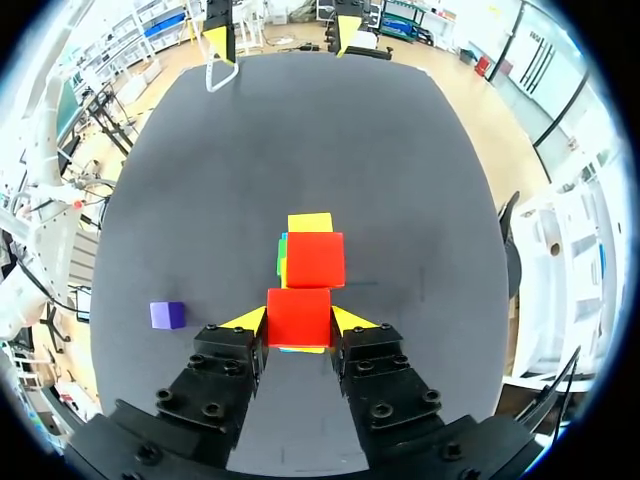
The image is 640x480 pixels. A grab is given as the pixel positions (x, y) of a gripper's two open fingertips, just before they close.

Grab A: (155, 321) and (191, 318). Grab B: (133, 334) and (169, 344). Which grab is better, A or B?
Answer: A

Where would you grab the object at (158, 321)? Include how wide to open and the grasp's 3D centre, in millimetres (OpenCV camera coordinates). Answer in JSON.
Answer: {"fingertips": [[169, 291], [175, 339]], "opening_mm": 58, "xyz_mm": [-156, 96, 196]}

